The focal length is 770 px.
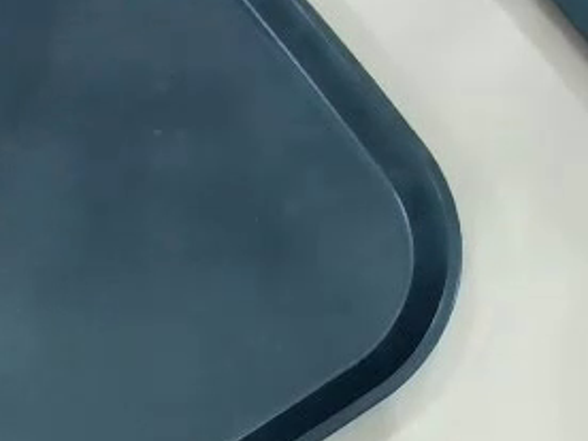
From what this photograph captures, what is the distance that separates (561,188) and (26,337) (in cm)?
19.7

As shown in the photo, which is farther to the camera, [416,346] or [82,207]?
[82,207]

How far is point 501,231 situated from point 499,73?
62 mm

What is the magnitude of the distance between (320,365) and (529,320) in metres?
0.075

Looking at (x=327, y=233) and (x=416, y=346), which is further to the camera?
(x=327, y=233)

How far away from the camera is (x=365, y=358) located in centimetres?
24.8

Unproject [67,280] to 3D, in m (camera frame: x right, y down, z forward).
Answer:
(-0.076, 0.019, 0.252)

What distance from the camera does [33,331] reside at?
9.71 inches

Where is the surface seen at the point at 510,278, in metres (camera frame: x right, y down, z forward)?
(0.076, 0.018, 0.262)

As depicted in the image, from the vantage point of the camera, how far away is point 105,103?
10.66 inches

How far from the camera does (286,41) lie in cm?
27.8

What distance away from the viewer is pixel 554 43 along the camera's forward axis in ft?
0.952

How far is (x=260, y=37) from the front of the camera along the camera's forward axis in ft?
0.917

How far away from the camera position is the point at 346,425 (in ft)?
0.806

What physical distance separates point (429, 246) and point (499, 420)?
0.207 ft

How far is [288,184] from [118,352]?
8.1cm

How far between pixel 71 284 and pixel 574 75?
0.204m

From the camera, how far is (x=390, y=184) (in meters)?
0.265

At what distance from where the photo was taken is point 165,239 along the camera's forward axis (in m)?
0.257

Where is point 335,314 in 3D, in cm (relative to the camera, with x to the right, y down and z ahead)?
(1.4, 3.0, 25.2)
